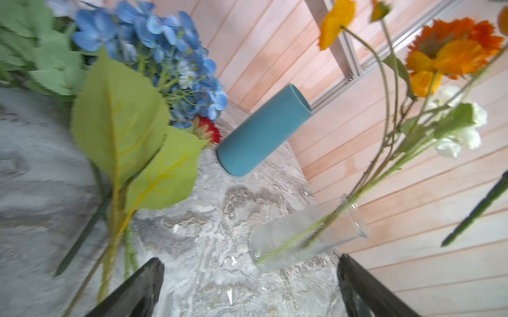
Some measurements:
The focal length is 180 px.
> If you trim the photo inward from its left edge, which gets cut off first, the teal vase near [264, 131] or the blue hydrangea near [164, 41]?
the blue hydrangea
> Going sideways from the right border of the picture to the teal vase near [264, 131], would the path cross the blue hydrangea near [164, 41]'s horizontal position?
no
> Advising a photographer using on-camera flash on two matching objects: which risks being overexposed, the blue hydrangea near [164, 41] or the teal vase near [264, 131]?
the blue hydrangea
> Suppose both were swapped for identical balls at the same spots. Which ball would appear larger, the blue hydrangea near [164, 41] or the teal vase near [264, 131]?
the blue hydrangea
